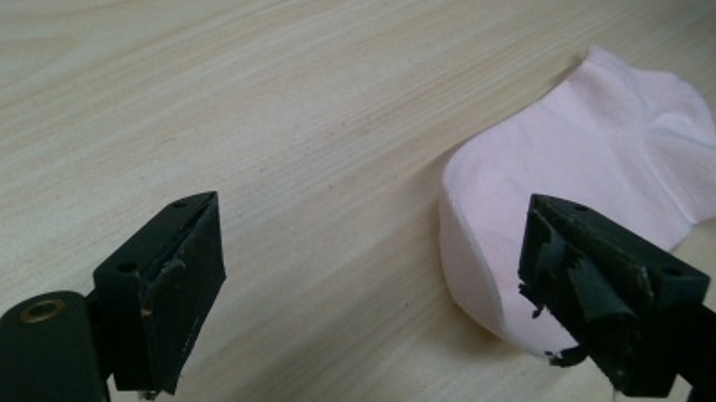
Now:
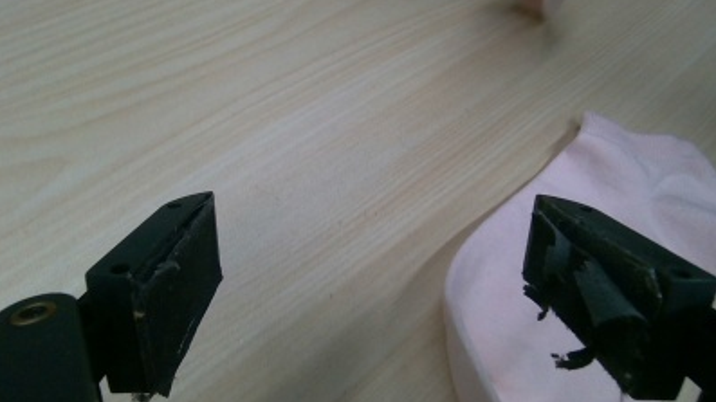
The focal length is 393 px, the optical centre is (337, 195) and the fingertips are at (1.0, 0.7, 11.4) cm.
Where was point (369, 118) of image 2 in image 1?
[378, 32]
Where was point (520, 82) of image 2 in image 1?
[531, 15]
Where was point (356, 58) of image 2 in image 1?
out of view
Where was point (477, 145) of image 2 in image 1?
[482, 67]
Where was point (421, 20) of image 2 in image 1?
out of view
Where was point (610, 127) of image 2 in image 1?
[614, 60]
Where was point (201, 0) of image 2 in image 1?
out of view
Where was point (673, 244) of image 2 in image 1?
[662, 173]
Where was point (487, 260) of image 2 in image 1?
[484, 166]
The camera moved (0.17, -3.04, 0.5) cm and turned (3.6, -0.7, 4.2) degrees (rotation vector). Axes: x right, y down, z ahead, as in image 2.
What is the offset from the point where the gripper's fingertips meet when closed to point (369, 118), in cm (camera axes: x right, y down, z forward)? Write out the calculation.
Same point in image 1: (378, 32)
Lens distortion: small
With the camera's turn undone = (378, 32) rotated by (-3.6, 0.7, -4.2) degrees = (371, 57)
Disparity in y = 57 - 118 = -61 px
Pixels from centre = 57 - 195 = -138 px
Depth = (focal length · move down - pixels from centre · move ahead) / disparity = (393 · (-3.04) - (-138) · 0.5) / (-61) = (-1194.72 - (-69)) / (-61) = -1125.72 / (-61) = 18.5 cm
Right of the camera = (x - centre x) · depth / focal length = (369 - 337) · 18.5 / 393 = 1.5 cm
Down from the camera = (y - centre y) · depth / focal length = (118 - 195) · 18.5 / 393 = -3.6 cm
From the fingertips = (right, down, depth) - fingertips = (1.5, -3.6, 18.5) - (1.0, 0.7, 11.4) = (0.5, -4.3, 7.1) cm
Is that point where the fingertips would close? no
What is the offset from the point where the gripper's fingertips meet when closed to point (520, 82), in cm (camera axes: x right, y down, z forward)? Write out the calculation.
Same point in image 1: (531, 15)
Lens distortion: small
With the camera's turn undone = (531, 15) rotated by (-3.6, 0.7, -4.2) degrees = (519, 30)
Disparity in y = 30 - 82 = -52 px
Pixels from centre = 30 - 195 = -165 px
Depth = (focal length · move down - pixels from centre · move ahead) / disparity = (393 · (-3.04) - (-165) · 0.5) / (-52) = (-1194.72 - (-82.5)) / (-52) = -1112.22 / (-52) = 21.4 cm
Right of the camera = (x - centre x) · depth / focal length = (520 - 337) · 21.4 / 393 = 10.0 cm
Down from the camera = (y - centre y) · depth / focal length = (82 - 195) · 21.4 / 393 = -6.2 cm
From the fingertips = (right, down, depth) - fingertips = (10.0, -6.2, 21.4) - (1.0, 0.7, 11.4) = (9.0, -6.9, 10.0) cm
Is that point where the fingertips would close? no
